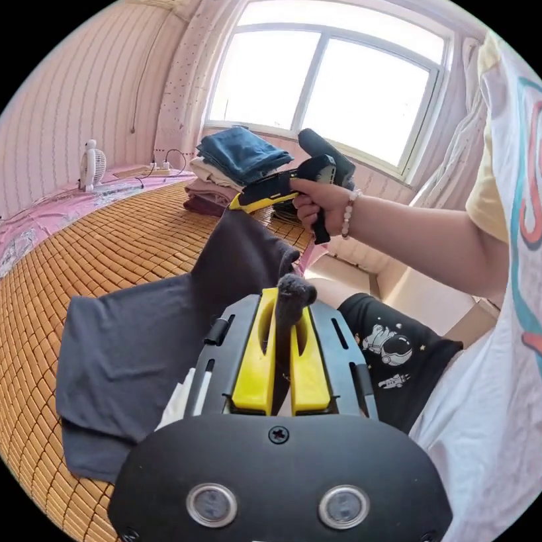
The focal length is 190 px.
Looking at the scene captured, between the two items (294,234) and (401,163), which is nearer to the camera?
(294,234)

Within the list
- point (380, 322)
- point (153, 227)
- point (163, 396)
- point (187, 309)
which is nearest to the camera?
point (163, 396)

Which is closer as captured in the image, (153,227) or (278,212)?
(153,227)

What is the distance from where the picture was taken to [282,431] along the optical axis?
0.043 m

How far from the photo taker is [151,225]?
2.036 ft

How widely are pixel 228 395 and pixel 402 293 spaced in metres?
1.573

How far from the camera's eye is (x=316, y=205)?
270 millimetres

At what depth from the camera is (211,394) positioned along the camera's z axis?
58mm

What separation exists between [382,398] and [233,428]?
25.6 centimetres

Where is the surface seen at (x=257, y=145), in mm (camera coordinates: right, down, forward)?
(-72, -573, 749)

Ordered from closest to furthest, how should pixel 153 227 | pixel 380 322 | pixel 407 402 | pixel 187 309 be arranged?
1. pixel 407 402
2. pixel 380 322
3. pixel 187 309
4. pixel 153 227

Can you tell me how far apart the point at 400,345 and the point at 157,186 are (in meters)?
1.372

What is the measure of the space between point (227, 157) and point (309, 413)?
2.667ft

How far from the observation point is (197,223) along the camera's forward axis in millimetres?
681

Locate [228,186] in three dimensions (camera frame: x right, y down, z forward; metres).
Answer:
(-0.171, -0.337, 0.699)

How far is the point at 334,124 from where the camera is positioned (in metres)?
1.383

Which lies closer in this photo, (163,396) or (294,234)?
(163,396)

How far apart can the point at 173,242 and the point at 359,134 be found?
1793 millimetres

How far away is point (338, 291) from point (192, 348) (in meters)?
0.321

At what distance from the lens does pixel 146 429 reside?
0.169 m

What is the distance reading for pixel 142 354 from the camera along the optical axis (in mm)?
262

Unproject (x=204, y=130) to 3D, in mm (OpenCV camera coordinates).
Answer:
(-757, -1559, 1674)

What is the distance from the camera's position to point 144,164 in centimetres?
181.0
